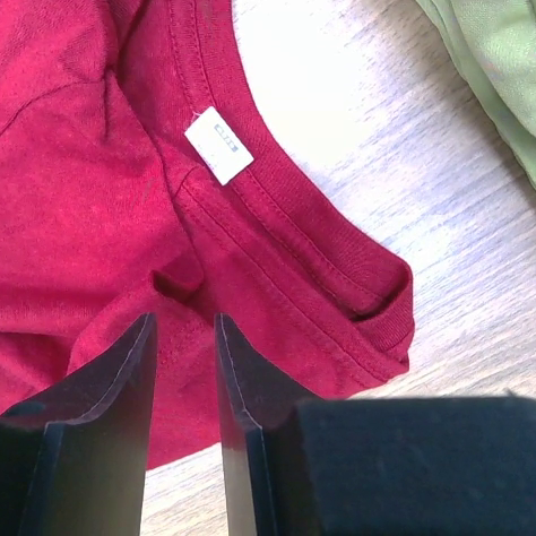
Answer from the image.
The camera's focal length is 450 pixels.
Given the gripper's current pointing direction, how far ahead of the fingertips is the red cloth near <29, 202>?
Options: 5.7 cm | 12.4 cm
5.7 cm
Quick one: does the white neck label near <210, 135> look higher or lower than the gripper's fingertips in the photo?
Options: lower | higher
higher
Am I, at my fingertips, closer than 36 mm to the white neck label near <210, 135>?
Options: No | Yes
No
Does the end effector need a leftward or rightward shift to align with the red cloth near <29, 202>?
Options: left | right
left
